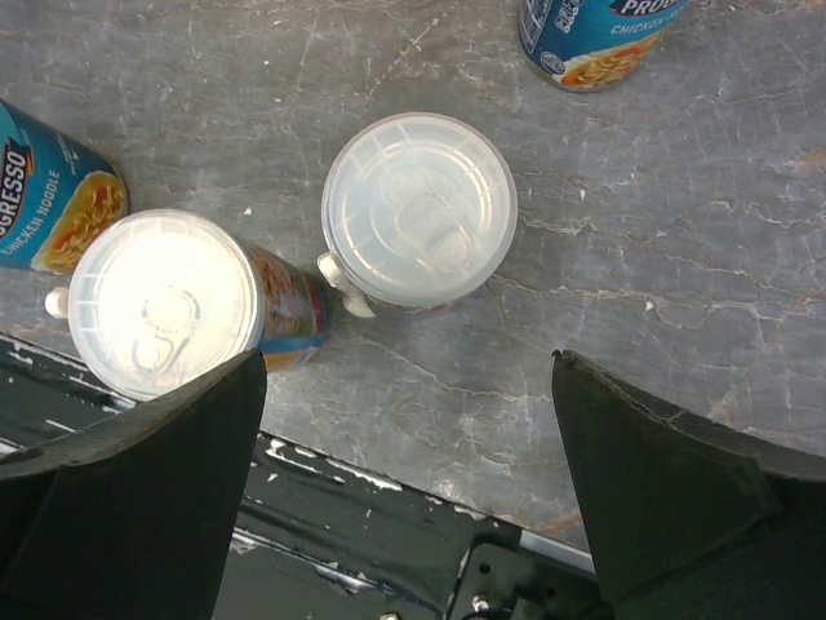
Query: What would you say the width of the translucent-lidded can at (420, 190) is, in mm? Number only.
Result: 65
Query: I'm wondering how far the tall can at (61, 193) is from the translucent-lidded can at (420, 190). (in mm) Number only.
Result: 204
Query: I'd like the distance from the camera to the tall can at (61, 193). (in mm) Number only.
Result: 256
